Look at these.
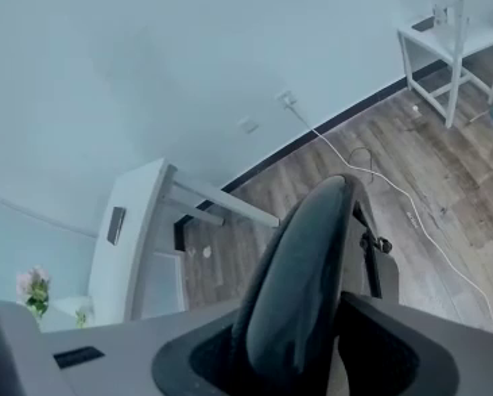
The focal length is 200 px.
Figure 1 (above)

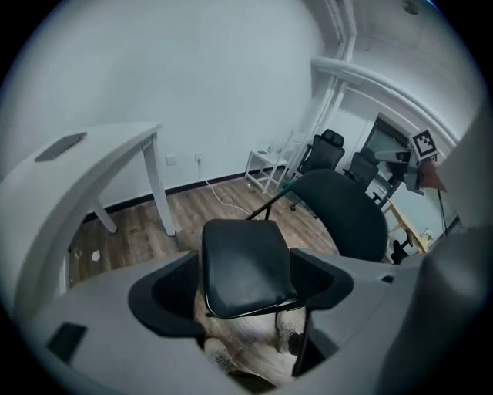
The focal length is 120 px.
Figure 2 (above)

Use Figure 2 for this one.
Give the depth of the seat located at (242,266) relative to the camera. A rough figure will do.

380mm.

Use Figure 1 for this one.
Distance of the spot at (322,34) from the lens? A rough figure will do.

719mm.

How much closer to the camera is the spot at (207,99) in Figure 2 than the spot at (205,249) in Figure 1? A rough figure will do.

886mm.

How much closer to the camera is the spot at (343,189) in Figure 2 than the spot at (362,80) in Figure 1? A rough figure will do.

571mm.

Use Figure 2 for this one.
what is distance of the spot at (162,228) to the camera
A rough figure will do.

782mm.

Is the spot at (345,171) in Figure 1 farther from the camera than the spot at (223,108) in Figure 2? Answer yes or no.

Yes.

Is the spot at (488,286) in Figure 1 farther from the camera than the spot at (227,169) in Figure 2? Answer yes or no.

No.

